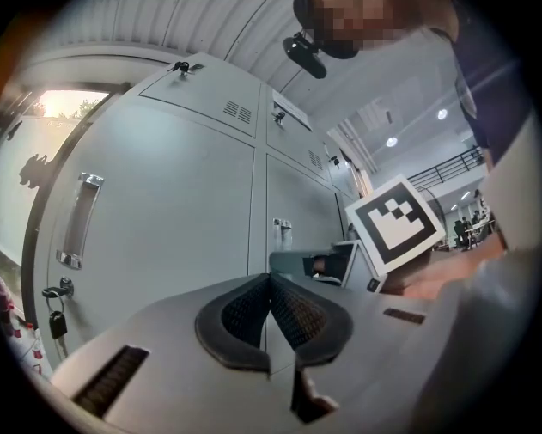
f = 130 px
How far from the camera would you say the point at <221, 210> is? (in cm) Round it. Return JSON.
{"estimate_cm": 17}

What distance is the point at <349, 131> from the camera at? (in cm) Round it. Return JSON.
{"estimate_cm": 371}

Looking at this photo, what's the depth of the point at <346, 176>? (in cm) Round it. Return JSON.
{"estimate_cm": 60}

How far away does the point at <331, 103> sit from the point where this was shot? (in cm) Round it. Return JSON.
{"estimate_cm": 115}

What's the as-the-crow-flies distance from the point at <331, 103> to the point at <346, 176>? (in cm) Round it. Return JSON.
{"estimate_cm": 130}

